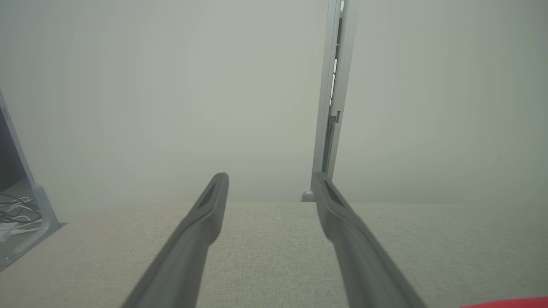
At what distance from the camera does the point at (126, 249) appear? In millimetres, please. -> 282
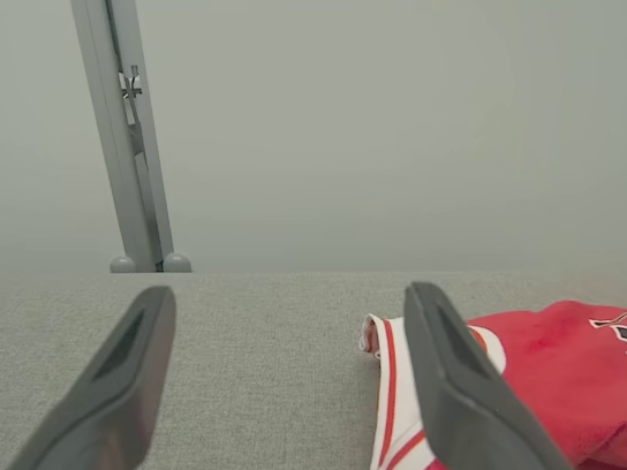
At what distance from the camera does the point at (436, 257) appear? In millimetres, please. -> 780
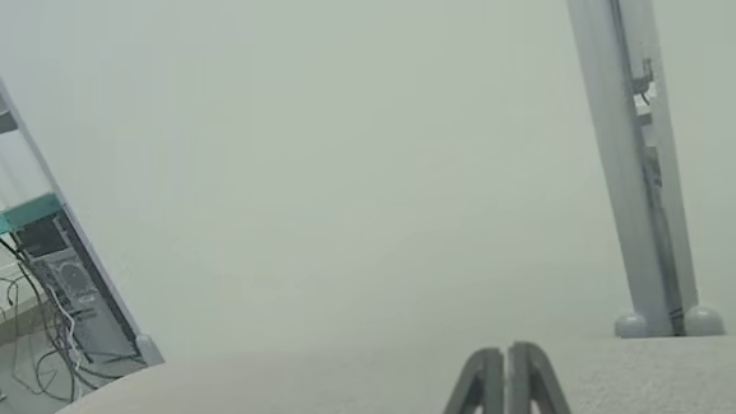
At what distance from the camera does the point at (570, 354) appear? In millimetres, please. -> 387
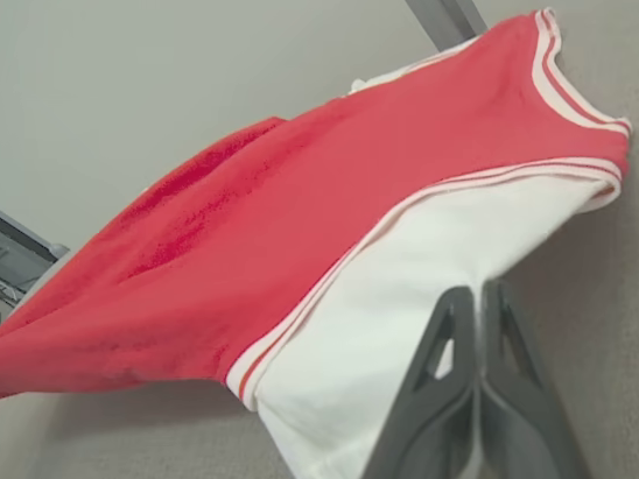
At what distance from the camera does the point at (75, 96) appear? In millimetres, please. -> 995
